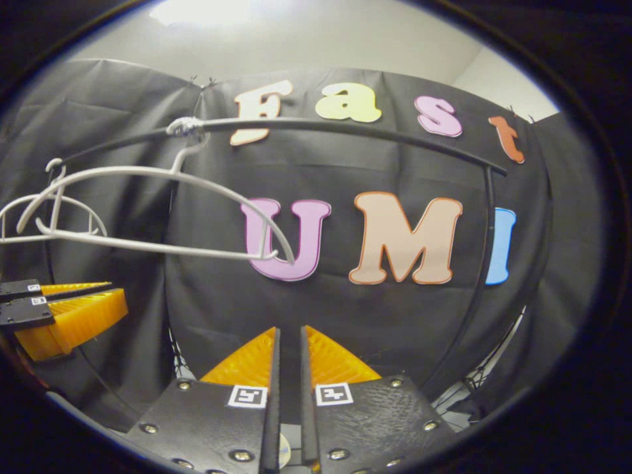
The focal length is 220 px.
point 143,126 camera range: 53 cm
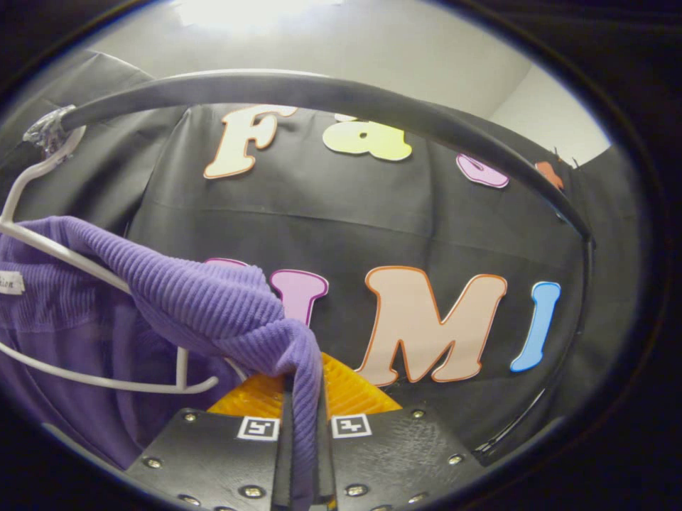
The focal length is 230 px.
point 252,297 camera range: 11 cm
